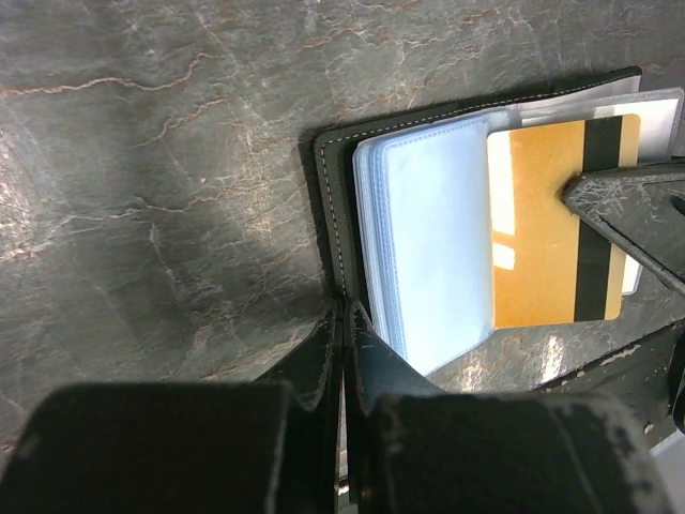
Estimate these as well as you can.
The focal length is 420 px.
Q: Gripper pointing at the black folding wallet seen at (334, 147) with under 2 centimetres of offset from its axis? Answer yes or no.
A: No
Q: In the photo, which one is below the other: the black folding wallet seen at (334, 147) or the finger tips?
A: The finger tips
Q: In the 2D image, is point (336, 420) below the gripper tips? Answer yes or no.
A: Yes
